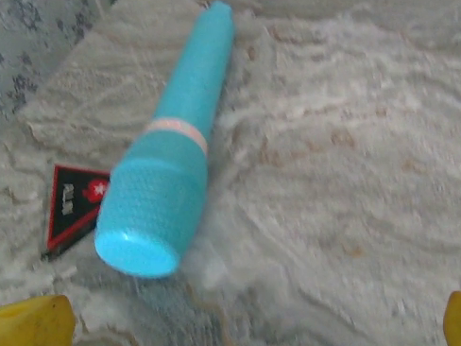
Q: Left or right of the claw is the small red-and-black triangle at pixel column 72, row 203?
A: left
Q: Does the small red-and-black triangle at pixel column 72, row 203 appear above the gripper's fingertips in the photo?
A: yes
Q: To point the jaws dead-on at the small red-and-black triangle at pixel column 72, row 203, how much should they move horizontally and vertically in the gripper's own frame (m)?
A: 0.100 to the left, then 0.029 down
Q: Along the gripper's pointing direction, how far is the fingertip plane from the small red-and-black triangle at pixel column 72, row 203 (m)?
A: 0.105
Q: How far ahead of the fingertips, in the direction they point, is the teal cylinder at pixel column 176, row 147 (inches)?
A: 3.7
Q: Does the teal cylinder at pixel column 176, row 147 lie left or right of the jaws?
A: left
